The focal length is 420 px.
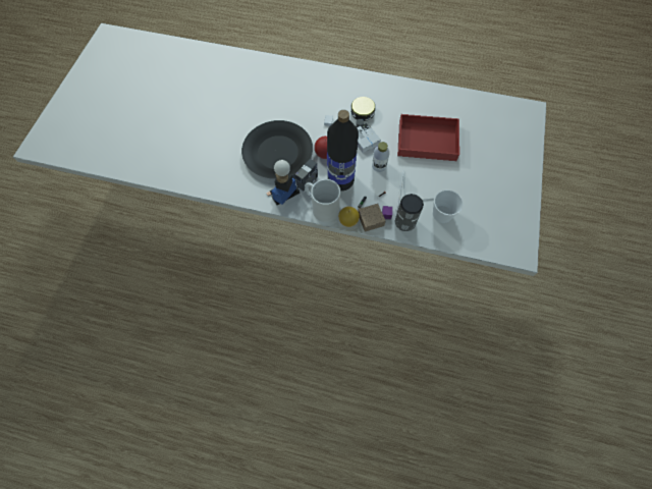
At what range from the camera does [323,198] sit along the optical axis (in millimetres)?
1342

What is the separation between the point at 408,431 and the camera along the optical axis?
69.65 inches

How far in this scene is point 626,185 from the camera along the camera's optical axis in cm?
223.9

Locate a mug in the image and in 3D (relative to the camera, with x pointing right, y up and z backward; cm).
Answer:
(325, 196), at (-0.2, 15.2, -133.2)

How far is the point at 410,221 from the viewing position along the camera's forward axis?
4.051ft

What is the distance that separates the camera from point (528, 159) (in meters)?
1.40

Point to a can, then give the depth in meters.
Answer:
(409, 212), 1.192 meters

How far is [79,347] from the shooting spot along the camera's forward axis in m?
1.92

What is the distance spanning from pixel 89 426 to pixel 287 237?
119.2 cm

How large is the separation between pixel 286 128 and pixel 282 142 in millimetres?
51

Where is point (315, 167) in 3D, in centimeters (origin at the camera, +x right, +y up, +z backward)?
(-3.3, 24.0, -131.9)

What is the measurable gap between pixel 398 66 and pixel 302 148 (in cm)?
150.3

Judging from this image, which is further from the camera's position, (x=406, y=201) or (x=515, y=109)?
(x=515, y=109)

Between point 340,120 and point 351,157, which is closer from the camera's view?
point 340,120

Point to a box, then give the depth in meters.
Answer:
(367, 138), 1.411 meters

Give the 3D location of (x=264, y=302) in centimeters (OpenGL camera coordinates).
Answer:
(-29.2, -27.3, -200.2)

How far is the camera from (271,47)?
2677mm

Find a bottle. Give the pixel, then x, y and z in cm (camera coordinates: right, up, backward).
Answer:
[342, 151], at (4.6, 25.7, -116.8)

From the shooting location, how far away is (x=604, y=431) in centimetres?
176.2

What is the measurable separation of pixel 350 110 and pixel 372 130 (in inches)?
4.77

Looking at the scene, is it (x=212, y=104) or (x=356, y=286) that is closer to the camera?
(x=212, y=104)
